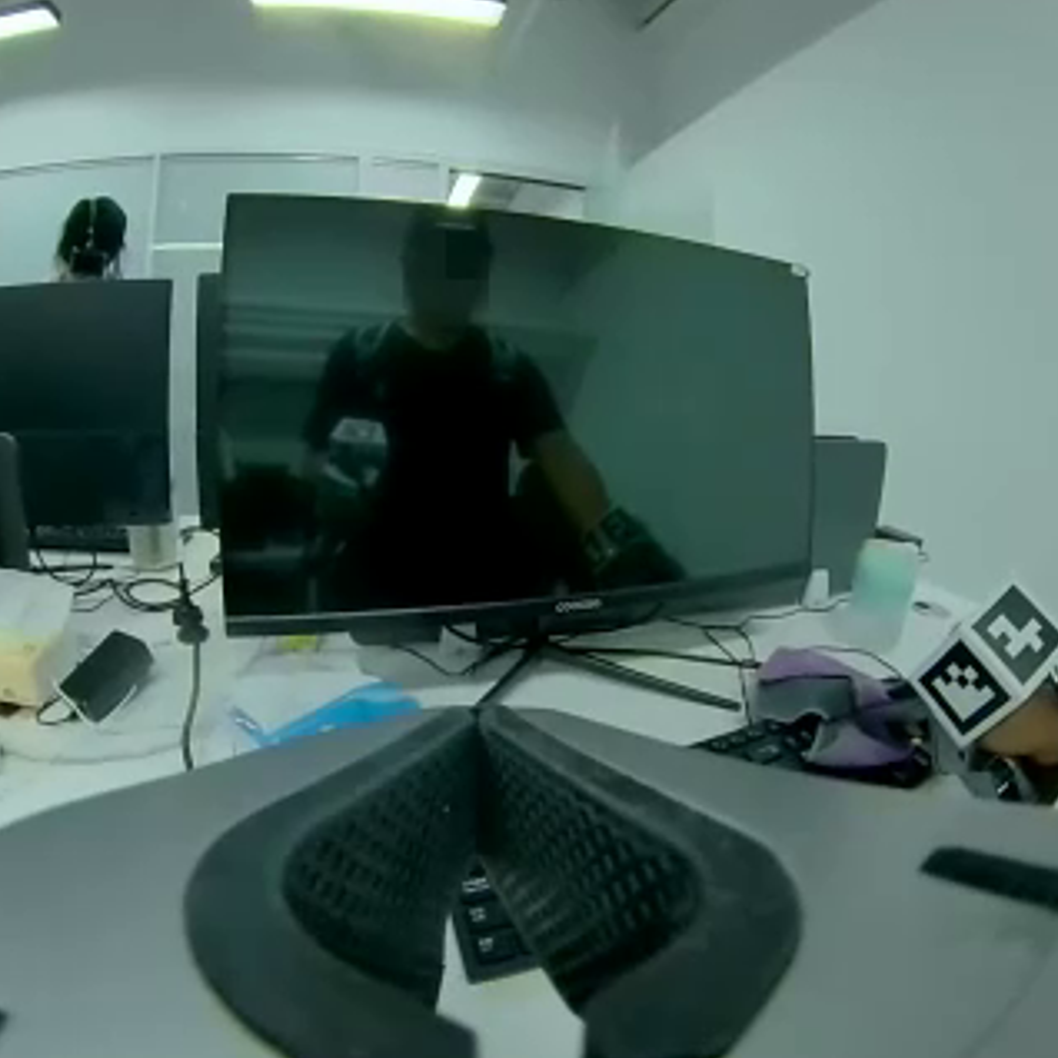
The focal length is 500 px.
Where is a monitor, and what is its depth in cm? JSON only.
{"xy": [510, 424], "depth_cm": 43.5}
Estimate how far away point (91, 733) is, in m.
0.37
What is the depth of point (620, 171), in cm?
306.5
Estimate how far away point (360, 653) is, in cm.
56.3
